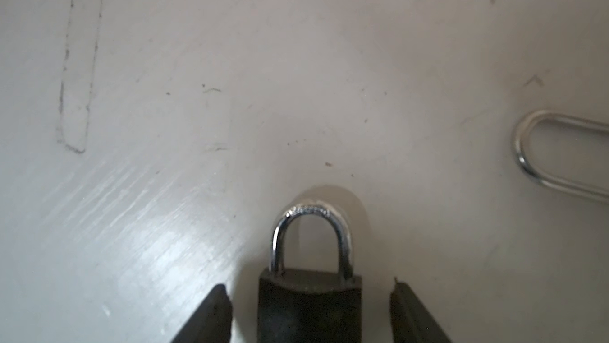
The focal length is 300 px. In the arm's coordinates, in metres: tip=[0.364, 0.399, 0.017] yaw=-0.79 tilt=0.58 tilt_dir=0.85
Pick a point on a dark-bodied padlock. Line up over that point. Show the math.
Dark-bodied padlock: pixel (308, 320)
Going straight down, the gripper lands at: (308, 301)
Gap right in the image ~ 0.001 m
Gap up in the image ~ -0.004 m
Image right, in the arm's axes = (cos(yaw), sin(yaw)) = (cos(-0.79), sin(-0.79)) = (0.704, -0.710)
Image up, in the arm's axes = (-sin(yaw), cos(yaw)) = (0.710, 0.704)
Move = gap right * image right + gap up * image up = 0.001 * (0.704, -0.710) + (-0.004) * (0.710, 0.704) = (-0.002, -0.004) m
New position = tip + move = (0.364, 0.399) + (-0.002, -0.004) = (0.362, 0.395) m
Length of the move = sqrt((-0.002)**2 + (-0.004)**2) = 0.004 m
Already lined up (within 0.02 m)? 0.004 < 0.02, so yes
